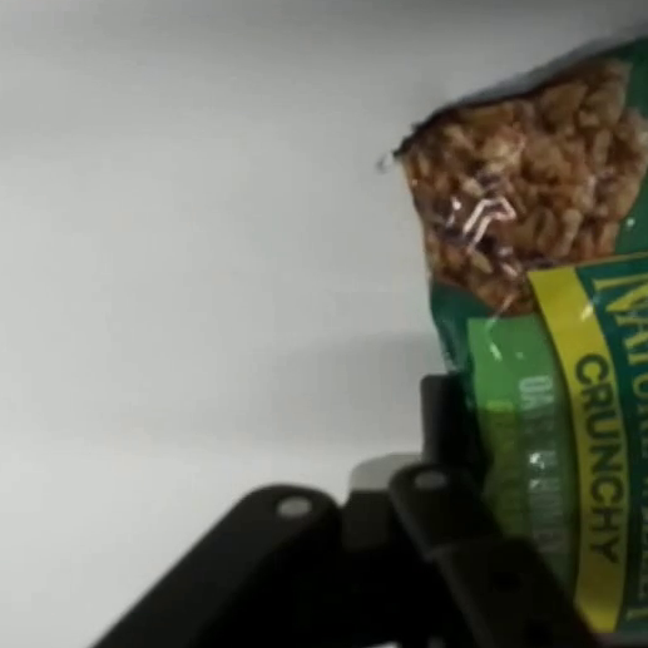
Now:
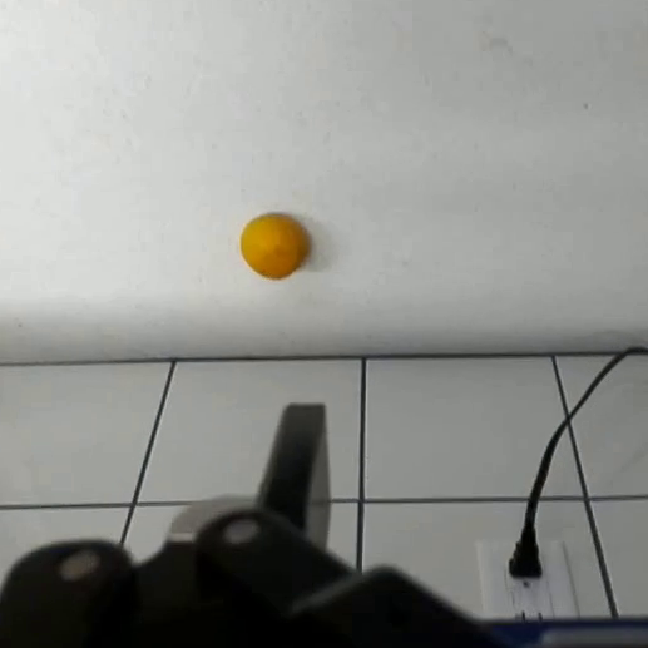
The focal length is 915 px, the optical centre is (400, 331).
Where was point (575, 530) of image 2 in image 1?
hidden
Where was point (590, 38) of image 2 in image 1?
out of view
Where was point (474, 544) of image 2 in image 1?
hidden
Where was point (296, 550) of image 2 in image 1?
on the gripper
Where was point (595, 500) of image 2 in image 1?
hidden
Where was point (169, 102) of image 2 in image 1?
out of view
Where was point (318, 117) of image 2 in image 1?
out of view
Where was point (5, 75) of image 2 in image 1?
out of view
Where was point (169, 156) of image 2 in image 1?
out of view
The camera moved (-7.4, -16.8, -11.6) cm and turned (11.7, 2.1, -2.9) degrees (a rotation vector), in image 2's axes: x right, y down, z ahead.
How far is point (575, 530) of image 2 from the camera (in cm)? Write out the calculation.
In image 1: hidden, so can't triangulate
Depth ≈ 77.8 cm
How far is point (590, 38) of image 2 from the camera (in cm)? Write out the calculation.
In image 1: out of view, so can't triangulate
Depth ≈ 77.8 cm
